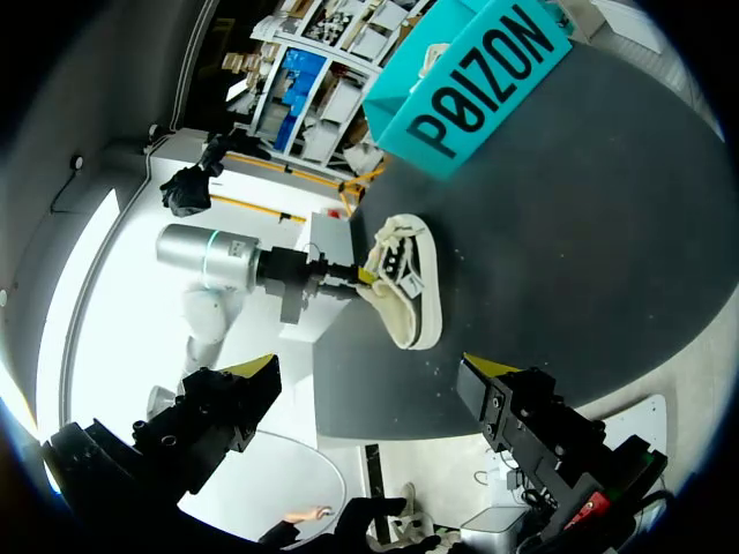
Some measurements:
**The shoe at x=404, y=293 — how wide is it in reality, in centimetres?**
About 12.7 centimetres.

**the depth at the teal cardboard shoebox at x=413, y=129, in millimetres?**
About 328 millimetres.

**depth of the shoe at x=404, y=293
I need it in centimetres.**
About 36.7 centimetres.

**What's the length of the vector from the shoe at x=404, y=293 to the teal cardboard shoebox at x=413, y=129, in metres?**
About 0.257 metres.

